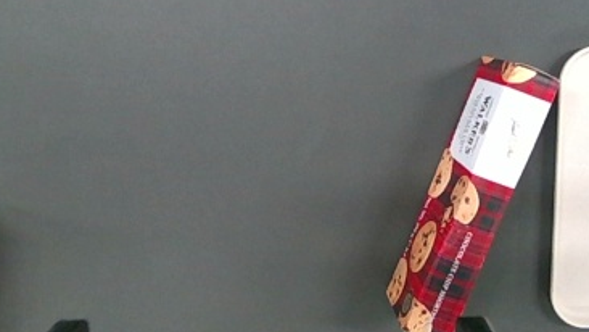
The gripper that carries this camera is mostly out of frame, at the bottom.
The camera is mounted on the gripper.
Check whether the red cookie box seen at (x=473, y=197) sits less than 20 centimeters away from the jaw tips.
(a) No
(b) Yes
a
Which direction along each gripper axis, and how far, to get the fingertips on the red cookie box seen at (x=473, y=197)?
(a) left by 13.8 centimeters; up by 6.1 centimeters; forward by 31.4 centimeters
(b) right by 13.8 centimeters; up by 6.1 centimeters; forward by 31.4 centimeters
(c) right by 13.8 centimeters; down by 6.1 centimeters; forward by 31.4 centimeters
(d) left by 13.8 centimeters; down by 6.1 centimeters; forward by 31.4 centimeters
c
